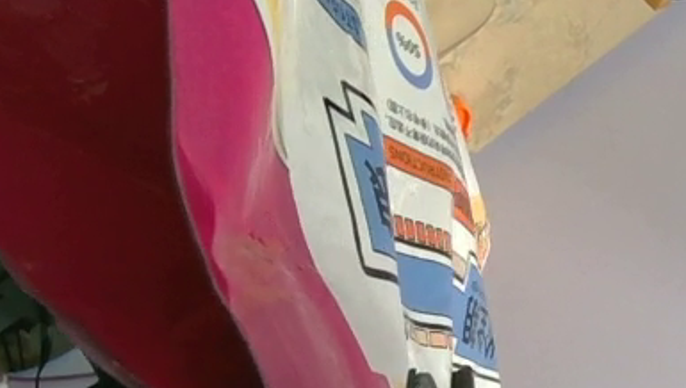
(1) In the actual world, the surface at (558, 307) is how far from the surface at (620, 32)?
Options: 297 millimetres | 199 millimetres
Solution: 297 millimetres
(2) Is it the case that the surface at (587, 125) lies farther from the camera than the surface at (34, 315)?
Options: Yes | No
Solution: Yes
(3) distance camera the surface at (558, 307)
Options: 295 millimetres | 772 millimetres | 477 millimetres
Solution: 772 millimetres
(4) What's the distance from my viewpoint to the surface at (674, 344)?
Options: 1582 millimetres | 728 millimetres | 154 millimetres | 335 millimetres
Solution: 728 millimetres
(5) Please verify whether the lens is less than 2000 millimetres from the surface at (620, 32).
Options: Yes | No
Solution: Yes
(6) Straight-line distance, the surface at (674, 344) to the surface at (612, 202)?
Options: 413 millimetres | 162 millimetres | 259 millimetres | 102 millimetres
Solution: 162 millimetres
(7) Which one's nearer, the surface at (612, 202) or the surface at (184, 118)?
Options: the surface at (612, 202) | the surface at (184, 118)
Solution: the surface at (184, 118)
